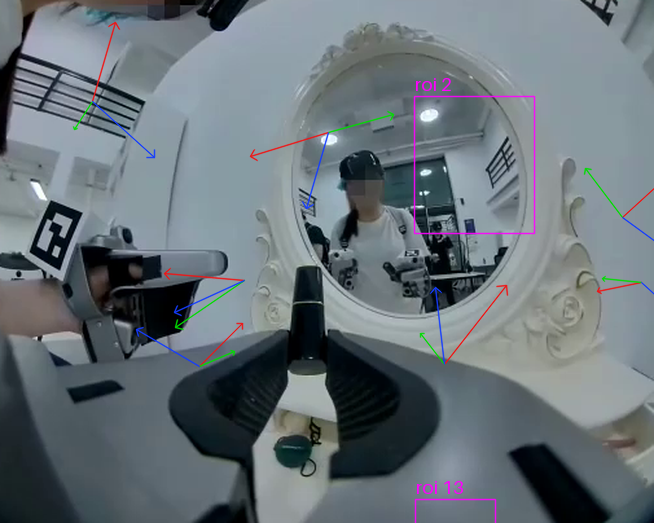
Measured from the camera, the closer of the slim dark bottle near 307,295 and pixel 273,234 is the slim dark bottle near 307,295.
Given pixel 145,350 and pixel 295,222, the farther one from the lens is pixel 145,350.
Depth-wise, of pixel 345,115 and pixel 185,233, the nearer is pixel 345,115.
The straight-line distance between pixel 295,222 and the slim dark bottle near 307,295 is 305 mm.
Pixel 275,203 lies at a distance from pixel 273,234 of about 70 mm.
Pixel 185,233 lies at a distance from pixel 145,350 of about 582 mm.
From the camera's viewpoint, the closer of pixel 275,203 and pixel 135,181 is pixel 275,203.
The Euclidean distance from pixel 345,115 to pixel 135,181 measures 911 mm.
